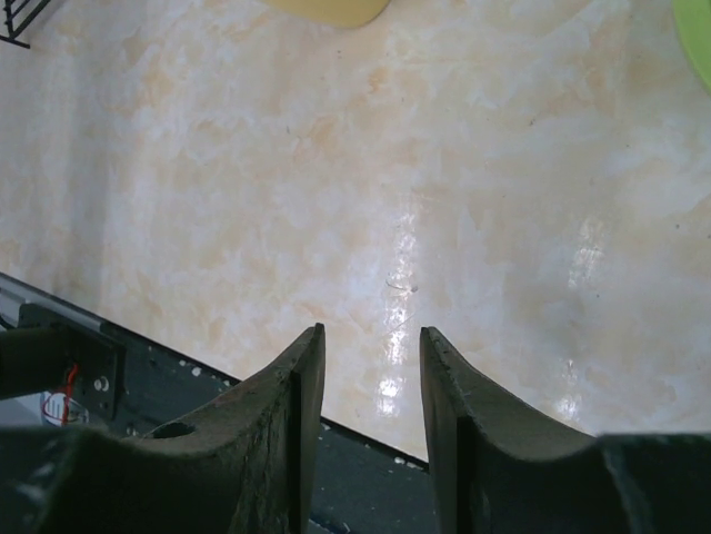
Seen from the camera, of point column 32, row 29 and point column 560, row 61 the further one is point column 32, row 29.
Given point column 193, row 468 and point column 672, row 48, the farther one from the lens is point column 672, row 48.
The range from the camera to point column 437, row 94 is 25.6 cm.
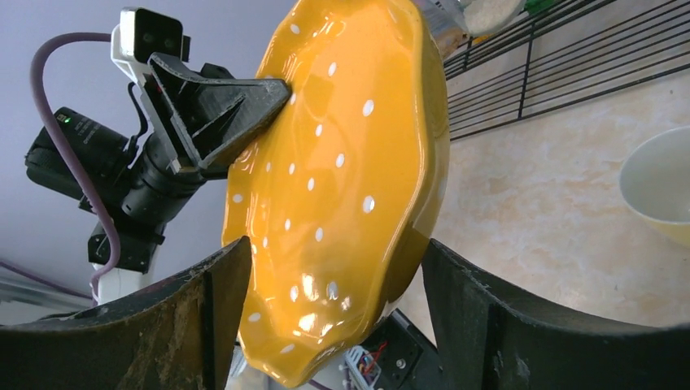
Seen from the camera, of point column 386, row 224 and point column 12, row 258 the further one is point column 12, row 258.
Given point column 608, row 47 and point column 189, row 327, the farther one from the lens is point column 608, row 47.
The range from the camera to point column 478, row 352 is 8.9 cm.
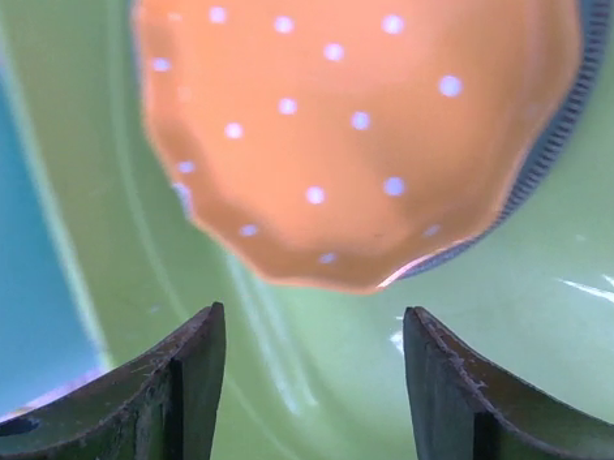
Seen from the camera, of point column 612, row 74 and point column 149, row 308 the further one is point column 149, row 308.
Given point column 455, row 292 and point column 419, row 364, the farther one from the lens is point column 455, row 292.
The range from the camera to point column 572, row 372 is 21.3 cm.
